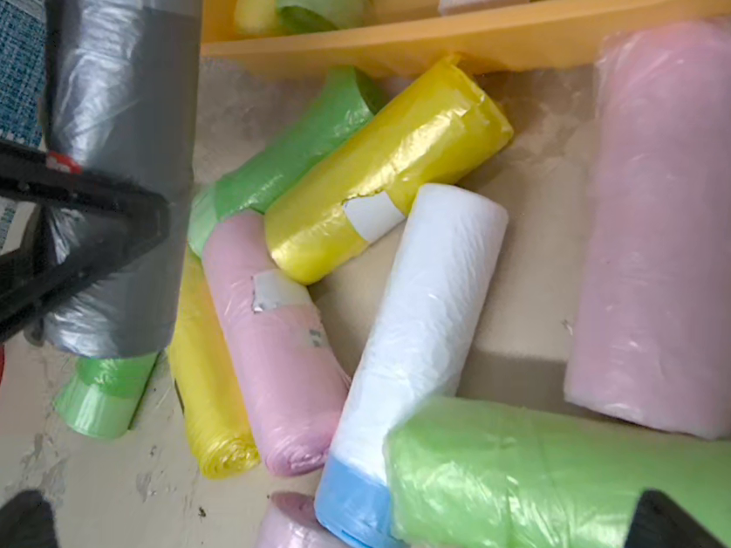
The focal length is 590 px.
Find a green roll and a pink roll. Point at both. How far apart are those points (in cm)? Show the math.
Green roll: at (515, 483), depth ≈ 19.7 cm
Pink roll: at (654, 367), depth ≈ 18.9 cm
Offset in the image plane ≈ 5.7 cm
Depth offset = 19.7 - 18.9 = 0.8 cm
Straight-line distance = √(offset in the image plane² + depth offset²) = √(5.7² + 0.8²) = 5.8 cm
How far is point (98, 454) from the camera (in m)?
0.43
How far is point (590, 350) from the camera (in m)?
0.20
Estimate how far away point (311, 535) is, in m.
0.25
